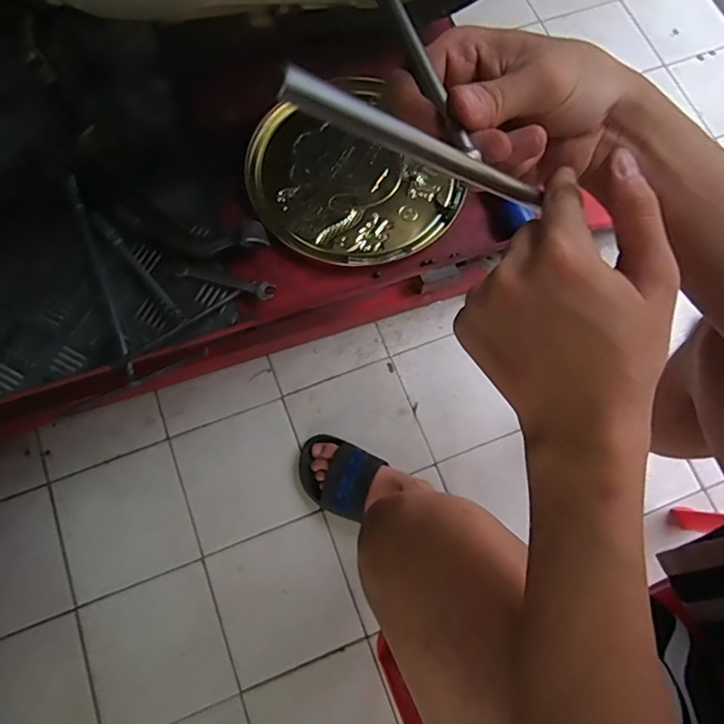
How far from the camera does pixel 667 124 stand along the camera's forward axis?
268mm

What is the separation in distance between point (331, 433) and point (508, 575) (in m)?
0.57

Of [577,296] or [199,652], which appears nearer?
[577,296]

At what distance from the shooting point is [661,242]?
21.9cm

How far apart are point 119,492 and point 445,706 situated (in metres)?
0.70

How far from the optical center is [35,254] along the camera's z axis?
1.987 feet

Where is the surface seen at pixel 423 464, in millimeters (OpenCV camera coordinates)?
(102, 170, 845)

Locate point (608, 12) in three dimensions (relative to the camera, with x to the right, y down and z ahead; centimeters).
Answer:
(53.1, -75.3, 110.0)

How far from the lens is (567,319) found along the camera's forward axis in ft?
0.70

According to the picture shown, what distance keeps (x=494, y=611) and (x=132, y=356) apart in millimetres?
430

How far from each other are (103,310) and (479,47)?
478mm

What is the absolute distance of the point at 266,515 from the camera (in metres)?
0.82

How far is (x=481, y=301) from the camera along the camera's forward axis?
0.763ft

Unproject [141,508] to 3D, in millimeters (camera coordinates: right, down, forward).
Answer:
(-361, 240, 835)

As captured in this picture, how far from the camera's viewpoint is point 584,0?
1135 millimetres

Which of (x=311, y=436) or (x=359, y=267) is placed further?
(x=311, y=436)

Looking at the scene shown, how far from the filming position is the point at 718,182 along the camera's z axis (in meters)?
0.28

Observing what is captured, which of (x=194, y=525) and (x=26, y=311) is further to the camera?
(x=194, y=525)

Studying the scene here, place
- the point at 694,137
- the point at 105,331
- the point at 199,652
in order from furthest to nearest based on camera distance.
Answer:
the point at 199,652, the point at 105,331, the point at 694,137

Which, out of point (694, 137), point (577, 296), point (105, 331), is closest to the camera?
point (577, 296)

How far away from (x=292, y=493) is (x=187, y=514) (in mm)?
175

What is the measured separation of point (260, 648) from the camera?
0.77m

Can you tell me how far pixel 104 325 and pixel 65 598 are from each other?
49.9 cm
